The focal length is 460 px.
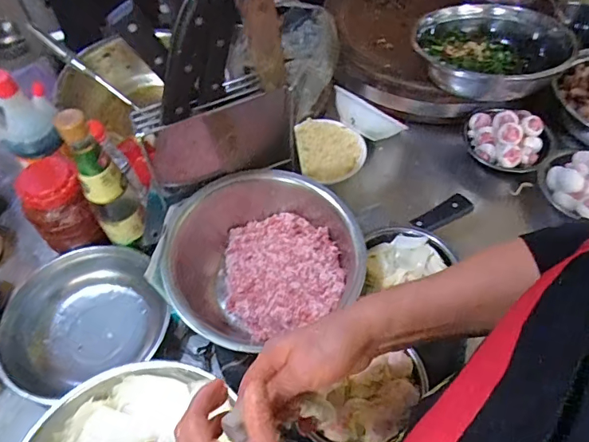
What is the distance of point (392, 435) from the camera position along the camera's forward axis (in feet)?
1.510

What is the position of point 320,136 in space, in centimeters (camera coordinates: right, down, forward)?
(4.3, -14.2, 78.1)

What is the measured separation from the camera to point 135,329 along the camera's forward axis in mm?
639

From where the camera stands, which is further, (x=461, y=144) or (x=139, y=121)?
(x=461, y=144)

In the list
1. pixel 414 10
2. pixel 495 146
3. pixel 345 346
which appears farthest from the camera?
pixel 414 10

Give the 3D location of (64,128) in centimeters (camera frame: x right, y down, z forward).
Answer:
(-25.1, -10.1, 50.2)

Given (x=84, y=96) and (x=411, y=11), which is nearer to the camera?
(x=84, y=96)

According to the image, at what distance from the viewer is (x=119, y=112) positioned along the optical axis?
35.01 inches

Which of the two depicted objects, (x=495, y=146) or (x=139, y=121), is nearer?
(x=139, y=121)

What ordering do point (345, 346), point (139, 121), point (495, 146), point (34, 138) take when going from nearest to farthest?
point (345, 346)
point (139, 121)
point (34, 138)
point (495, 146)

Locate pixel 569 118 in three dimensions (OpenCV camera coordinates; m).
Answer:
(0.473, -0.176, 0.794)

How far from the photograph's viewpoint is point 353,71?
839 millimetres

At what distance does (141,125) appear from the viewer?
1.661ft

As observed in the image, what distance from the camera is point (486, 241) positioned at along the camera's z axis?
765mm

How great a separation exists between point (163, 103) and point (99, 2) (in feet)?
4.098

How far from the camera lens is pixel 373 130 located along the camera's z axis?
79.8 centimetres

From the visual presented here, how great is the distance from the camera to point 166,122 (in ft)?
1.657

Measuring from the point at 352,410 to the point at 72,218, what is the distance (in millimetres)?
435

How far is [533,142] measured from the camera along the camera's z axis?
2.533 ft

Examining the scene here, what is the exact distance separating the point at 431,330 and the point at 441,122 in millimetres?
549

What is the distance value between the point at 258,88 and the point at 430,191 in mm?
406

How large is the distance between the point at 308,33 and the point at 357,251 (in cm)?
54.9
